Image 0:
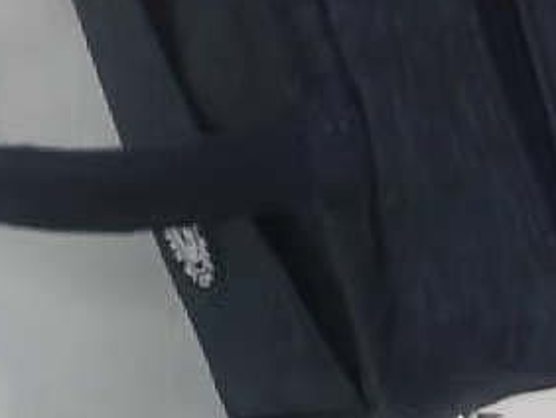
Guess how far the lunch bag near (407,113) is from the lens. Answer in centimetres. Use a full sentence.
From where the picture was taken, the lunch bag near (407,113) is about 19.1 centimetres away.
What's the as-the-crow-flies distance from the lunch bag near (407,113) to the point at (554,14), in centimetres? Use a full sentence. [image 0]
The distance separating the lunch bag near (407,113) and the point at (554,14) is roughly 3.8 centimetres.
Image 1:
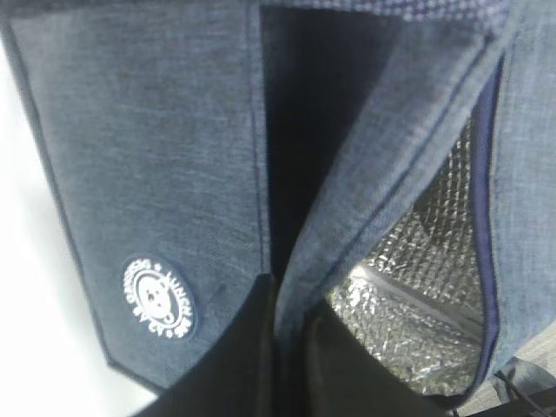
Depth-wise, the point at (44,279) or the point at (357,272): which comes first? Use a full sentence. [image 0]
Of the point at (357,272) and the point at (44,279), the one nearer the lens is the point at (357,272).
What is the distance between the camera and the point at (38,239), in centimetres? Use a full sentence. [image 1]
The point at (38,239) appears at a camera distance of 23.4 centimetres.
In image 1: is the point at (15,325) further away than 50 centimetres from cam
nope
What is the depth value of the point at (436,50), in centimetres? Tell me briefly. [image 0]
The depth of the point at (436,50) is 19.3 centimetres.
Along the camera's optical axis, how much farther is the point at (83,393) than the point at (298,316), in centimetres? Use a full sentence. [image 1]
From the viewpoint, the point at (83,393) is farther than the point at (298,316) by approximately 16.8 centimetres.
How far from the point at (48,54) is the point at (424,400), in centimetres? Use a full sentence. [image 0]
The segment joining the point at (424,400) and the point at (48,54) has a length of 22.4 centimetres.
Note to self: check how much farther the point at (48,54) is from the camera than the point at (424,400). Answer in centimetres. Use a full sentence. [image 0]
The difference in camera distance, the point at (48,54) minus the point at (424,400), is 16.5 centimetres.
